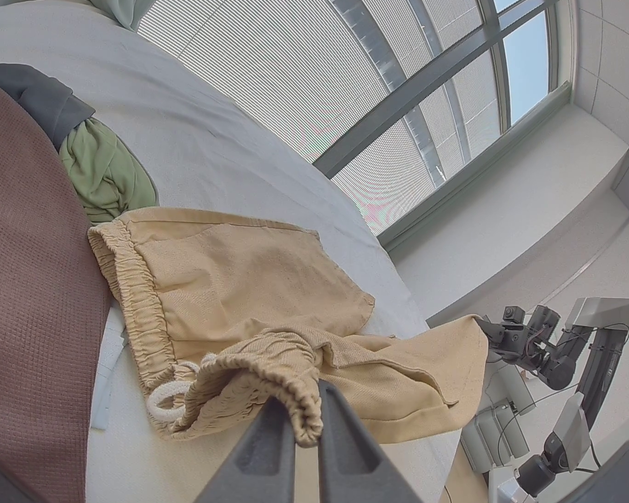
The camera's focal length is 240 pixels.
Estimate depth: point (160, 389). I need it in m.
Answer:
I'd say 0.11 m.
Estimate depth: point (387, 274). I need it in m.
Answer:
I'd say 1.07 m.
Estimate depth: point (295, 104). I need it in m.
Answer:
I'd say 1.21 m.
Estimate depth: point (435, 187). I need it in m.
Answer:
I'd say 2.11 m.
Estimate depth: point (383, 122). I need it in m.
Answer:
I'd say 1.36 m.
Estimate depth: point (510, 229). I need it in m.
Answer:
I'd say 1.72 m.
